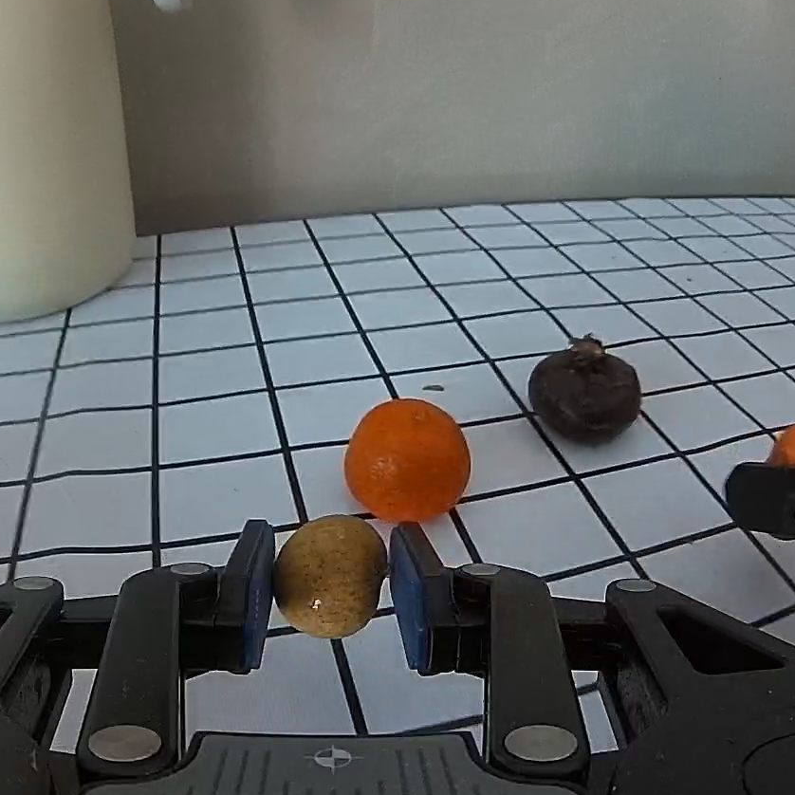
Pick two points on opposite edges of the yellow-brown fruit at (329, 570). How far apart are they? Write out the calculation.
Physical size ~ 2.6 cm
Opposite edges: (312, 637), (344, 515)
Size in pixels = sqrt((344 - 312)**2 + (637 - 515)**2) = 126 px
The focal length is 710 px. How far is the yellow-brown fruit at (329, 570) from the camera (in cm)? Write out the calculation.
Distance = focal length * physical size / size in pixels = 710 * 2.6 / 126 = 14.7 cm
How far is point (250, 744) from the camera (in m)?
0.061
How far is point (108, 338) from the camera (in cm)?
33.4
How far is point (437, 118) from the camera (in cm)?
49.1
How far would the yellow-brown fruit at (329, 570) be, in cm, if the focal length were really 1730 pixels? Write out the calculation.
Distance = focal length * physical size / size in pixels = 1730 * 2.6 / 126 = 35.7 cm
